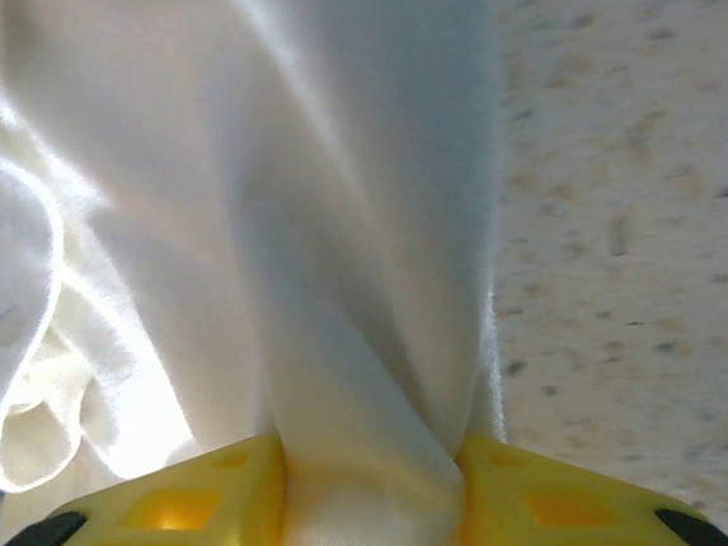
how far is it the t-shirt located at (330, 220) to the point at (357, 239)
Use cm. Reply in plain English.

The direct distance between the t-shirt located at (330, 220) and the point at (357, 239) works out to 0.6 centimetres.

How much distance separates the camera from the point at (142, 17) (cm)? Reply in plain English.

The scene depth at the point at (142, 17) is 9.6 centimetres.

How far is the point at (544, 412) away from the point at (703, 306) (cm)? Reply in plain English.

The actual distance between the point at (544, 412) and the point at (703, 306) is close to 3.2 centimetres.

Estimate the true distance between the point at (426, 380) and the point at (350, 130). Use cm. Reply in plain English.

The 3D distance between the point at (426, 380) and the point at (350, 130) comes to 4.5 centimetres.

From where this photo was taken, how far away is the t-shirt located at (330, 220) (cm)? Reply in plain English.

Judging by eye, the t-shirt located at (330, 220) is 8.9 centimetres from the camera.

